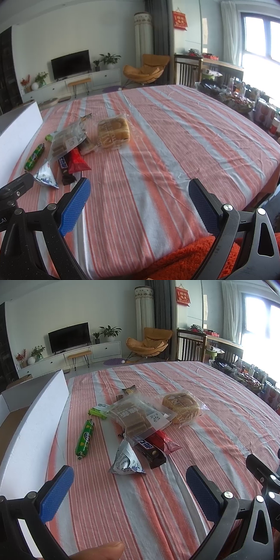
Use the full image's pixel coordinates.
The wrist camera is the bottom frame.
Operator: In this picture, how far from the camera is the green sausage stick at (85, 438)?
Robot: approximately 236 mm
Operator: In this picture, how far from the camera is the striped tablecloth at (224, 418)?
Robot: approximately 321 mm
Operator: In this picture, how far from the camera is the white open box at (26, 430)?
Robot: approximately 156 mm
Operator: In this picture, how far from the camera is the red bar at (163, 440)?
Robot: approximately 223 mm
